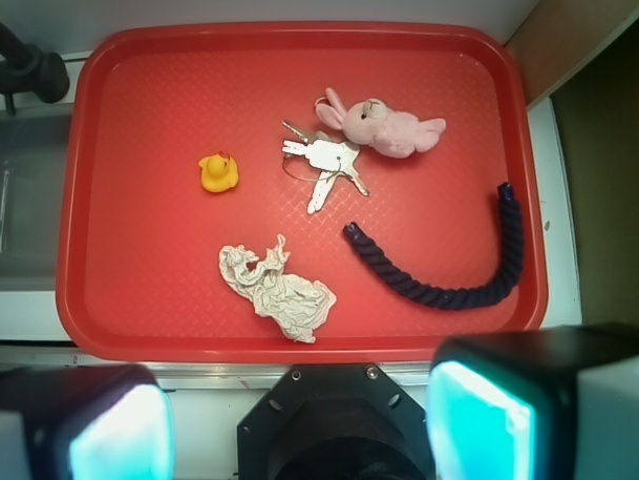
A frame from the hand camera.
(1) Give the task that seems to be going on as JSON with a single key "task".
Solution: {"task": "picking up small objects from a tray"}
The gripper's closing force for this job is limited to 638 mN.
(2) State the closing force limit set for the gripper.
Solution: 638 mN
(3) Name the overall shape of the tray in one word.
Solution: Rectangular
(4) Estimate how far the pink plush toy located at 387,126 lies from the crumpled white cloth located at 278,290 in the physical scene. Answer in millimeters. A rough figure will do.
Solution: 156 mm
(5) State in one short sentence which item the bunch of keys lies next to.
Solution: The bunch of keys lies next to the pink plush rabbit.
